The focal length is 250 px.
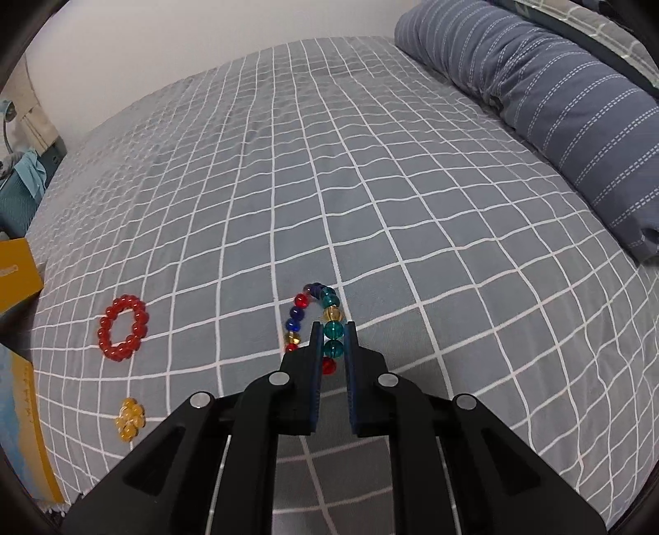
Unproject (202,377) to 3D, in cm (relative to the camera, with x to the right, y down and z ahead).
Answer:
(-9.5, 7.8, 15.1)

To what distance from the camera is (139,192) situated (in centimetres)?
31.1

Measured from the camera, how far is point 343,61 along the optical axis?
524mm

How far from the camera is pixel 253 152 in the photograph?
1.064ft

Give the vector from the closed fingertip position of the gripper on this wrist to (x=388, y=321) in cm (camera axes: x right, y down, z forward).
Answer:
(3.4, -0.1, 3.5)

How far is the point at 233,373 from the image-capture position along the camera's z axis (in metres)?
0.153

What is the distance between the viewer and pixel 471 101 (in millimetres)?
399

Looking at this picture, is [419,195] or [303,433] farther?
[419,195]

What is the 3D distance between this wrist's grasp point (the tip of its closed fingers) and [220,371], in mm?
92

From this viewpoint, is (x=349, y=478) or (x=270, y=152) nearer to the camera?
(x=349, y=478)

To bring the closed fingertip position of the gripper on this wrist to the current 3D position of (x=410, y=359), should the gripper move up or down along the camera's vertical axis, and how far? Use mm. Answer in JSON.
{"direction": "down", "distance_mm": 21}

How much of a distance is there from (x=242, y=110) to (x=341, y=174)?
1.132 feet

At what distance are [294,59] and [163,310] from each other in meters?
0.719

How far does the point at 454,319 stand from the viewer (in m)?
0.158

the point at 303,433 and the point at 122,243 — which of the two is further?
the point at 122,243

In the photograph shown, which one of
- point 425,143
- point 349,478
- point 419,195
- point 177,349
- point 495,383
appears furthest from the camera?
point 425,143

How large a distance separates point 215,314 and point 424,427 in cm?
17.3

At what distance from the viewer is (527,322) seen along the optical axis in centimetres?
14.7

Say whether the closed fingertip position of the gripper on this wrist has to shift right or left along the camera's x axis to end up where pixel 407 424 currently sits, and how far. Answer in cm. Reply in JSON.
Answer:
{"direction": "right", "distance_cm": 1.7}

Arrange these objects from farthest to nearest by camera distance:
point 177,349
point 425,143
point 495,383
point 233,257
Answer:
point 425,143 > point 233,257 > point 177,349 > point 495,383

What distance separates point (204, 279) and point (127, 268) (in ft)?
0.415

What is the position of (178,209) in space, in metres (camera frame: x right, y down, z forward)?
(-0.198, -0.073, 0.268)

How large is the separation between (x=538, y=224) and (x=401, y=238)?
0.149 metres

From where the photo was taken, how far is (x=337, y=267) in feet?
0.636

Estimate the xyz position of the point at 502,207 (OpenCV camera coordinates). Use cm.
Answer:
(16.9, -6.1, 21.3)

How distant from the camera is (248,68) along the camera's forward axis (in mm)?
540

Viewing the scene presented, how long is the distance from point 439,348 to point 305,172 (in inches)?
9.10
